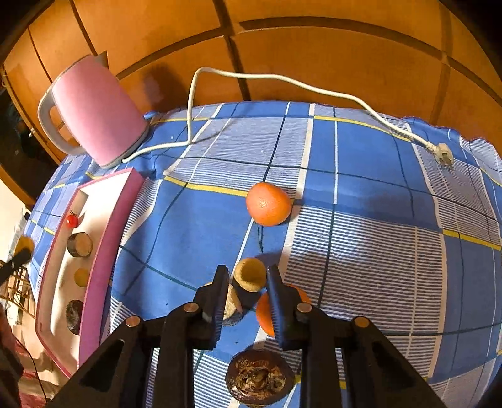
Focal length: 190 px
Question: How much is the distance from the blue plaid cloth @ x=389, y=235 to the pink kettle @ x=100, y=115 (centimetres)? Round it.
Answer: 45 centimetres

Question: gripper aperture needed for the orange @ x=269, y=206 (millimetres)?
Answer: 35 millimetres

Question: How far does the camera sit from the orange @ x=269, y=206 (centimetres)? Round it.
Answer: 16 centimetres

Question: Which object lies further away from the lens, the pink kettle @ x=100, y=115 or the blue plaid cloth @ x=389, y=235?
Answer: the pink kettle

